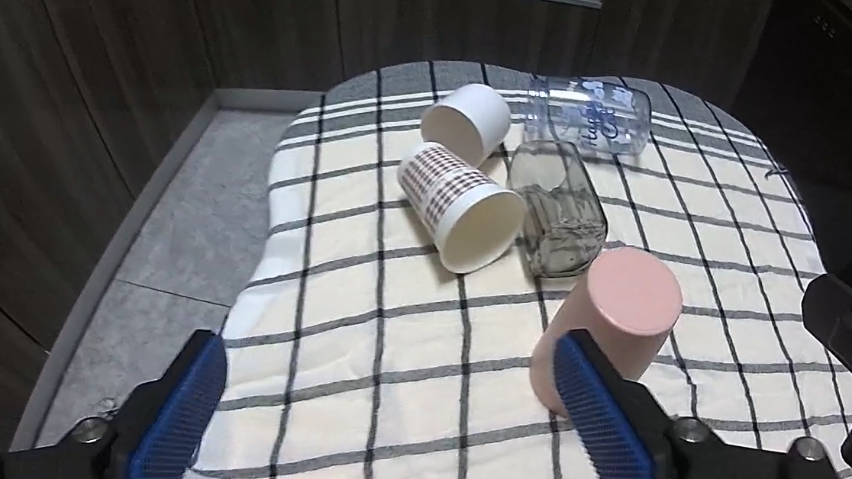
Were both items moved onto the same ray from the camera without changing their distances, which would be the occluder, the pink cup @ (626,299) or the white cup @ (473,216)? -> The pink cup.
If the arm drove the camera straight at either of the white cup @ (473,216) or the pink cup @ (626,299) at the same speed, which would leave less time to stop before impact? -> The pink cup.
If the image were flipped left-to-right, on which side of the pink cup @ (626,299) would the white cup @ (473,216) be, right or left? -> Right.
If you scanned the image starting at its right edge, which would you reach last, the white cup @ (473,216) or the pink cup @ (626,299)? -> The white cup.
